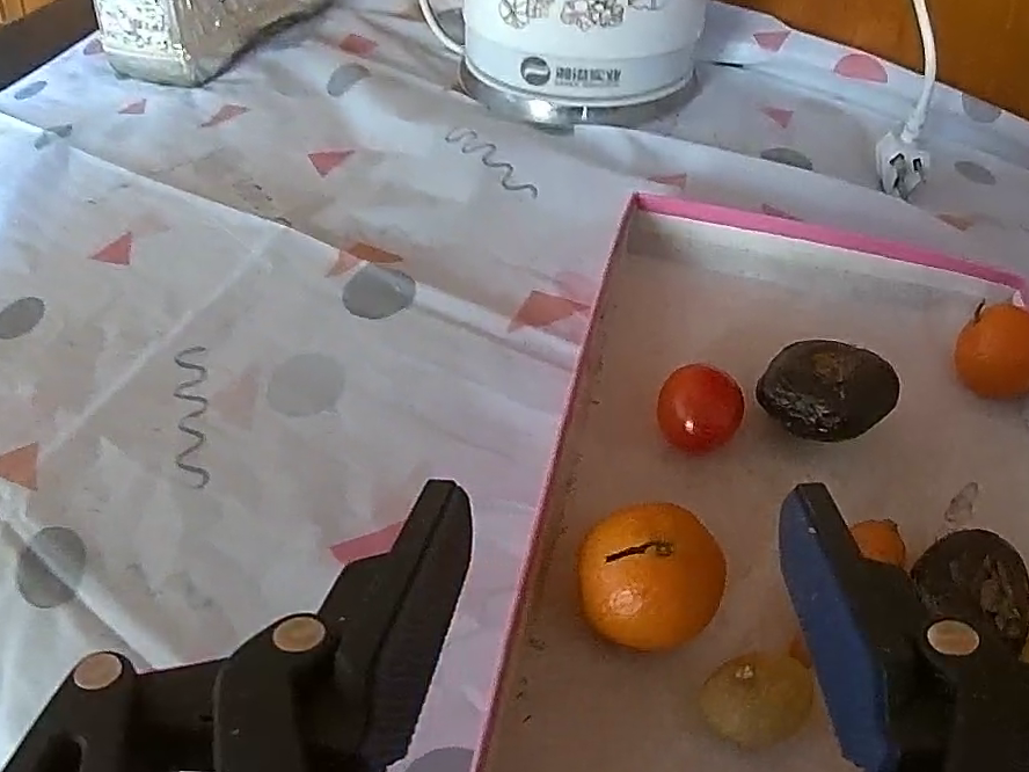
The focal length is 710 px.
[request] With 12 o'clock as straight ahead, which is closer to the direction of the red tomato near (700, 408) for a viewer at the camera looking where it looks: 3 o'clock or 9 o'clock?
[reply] 3 o'clock
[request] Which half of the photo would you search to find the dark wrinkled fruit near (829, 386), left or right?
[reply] right
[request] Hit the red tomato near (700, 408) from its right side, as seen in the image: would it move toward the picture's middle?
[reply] yes
